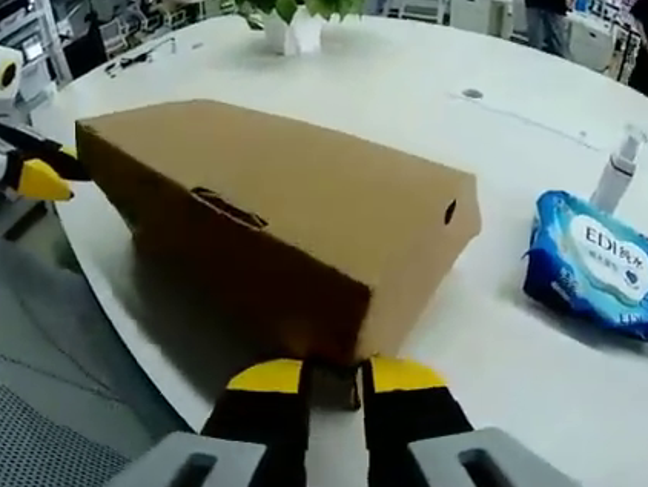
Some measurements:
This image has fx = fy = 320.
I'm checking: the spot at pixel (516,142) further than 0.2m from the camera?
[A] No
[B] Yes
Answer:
[B]
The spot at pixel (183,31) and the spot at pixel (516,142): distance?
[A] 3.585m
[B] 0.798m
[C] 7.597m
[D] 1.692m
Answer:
[D]
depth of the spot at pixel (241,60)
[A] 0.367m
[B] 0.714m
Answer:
[B]
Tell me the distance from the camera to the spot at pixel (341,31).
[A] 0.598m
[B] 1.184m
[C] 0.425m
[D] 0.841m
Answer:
[D]
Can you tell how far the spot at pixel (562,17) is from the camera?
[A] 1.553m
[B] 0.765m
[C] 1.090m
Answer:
[A]
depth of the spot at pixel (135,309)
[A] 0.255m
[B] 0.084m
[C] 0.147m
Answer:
[A]
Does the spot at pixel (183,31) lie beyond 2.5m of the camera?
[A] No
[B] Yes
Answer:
[A]
